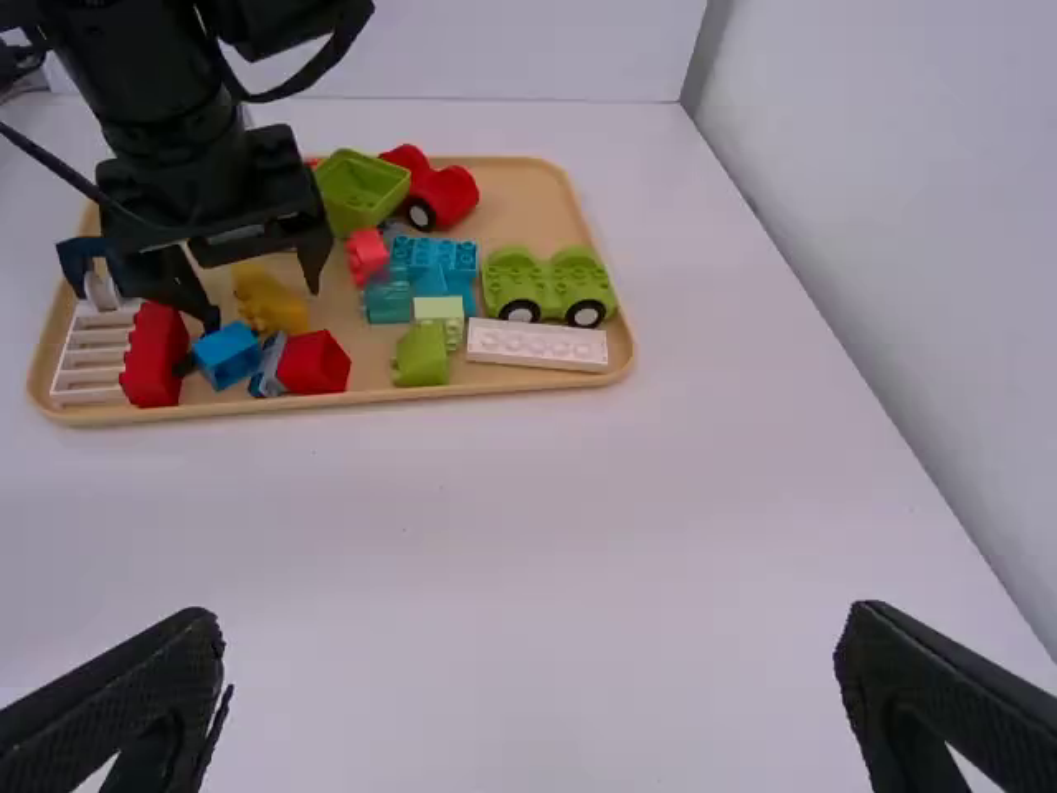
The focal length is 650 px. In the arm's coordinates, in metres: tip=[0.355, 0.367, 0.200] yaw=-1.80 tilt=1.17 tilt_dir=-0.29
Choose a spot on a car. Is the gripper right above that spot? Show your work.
Car: at (567, 289)
Where the gripper would land: below the image
Error right in the image ≈ 0.051 m
Error up in the image ≈ 0.328 m
Image right, in the arm's axes = (cos(yaw), sin(yaw)) = (cos(-1.80), sin(-1.80)) = (-0.227, -0.974)
Image up, in the arm's axes = (-sin(yaw), cos(yaw)) = (0.974, -0.227)
Move = error right × image right + error up × image up = 0.051 × (-0.227, -0.974) + 0.328 × (0.974, -0.227) = (0.308, -0.124) m
Goal = tip + move = (0.355, 0.367) + (0.308, -0.124) = (0.663, 0.243) m
Length of the move = √(0.308² + (-0.124)²) = 0.332 m
Lined up (within 0.02 m)? 0.332 ≥ 0.02, so no
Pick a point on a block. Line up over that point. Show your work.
Block: at (537, 346)
Where the gripper would land: below the image
Error right in the image ≈ 0.032 m
Error up in the image ≈ 0.283 m
Image right, in the arm's axes = (cos(yaw), sin(yaw)) = (cos(-1.80), sin(-1.80)) = (-0.227, -0.974)
Image up, in the arm's axes = (-sin(yaw), cos(yaw)) = (0.974, -0.227)
Move = error right × image right + error up × image up = 0.032 × (-0.227, -0.974) + 0.283 × (0.974, -0.227) = (0.268, -0.095) m
Goal = tip + move = (0.355, 0.367) + (0.268, -0.095) = (0.623, 0.272) m
Length of the move = √(0.268² + (-0.095)²) = 0.284 m
Already lined up (within 0.02 m)? 0.284 ≥ 0.02, so no
